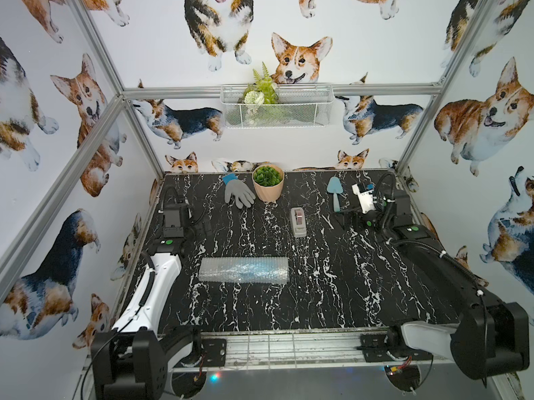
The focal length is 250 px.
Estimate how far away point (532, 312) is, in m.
0.656
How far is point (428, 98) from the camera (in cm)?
99.9
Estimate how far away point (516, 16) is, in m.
0.688
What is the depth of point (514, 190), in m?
0.705
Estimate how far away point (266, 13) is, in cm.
78.4
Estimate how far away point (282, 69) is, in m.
0.914
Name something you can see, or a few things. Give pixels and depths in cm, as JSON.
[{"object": "beige pot green plant", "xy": [268, 181], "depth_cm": 104.9}, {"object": "green fern in basket", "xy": [262, 90], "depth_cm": 83.6}]
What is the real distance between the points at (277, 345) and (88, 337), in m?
0.572
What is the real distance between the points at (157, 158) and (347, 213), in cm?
91.3
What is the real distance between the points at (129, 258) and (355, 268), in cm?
87.4
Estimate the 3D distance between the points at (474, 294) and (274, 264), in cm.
54.7
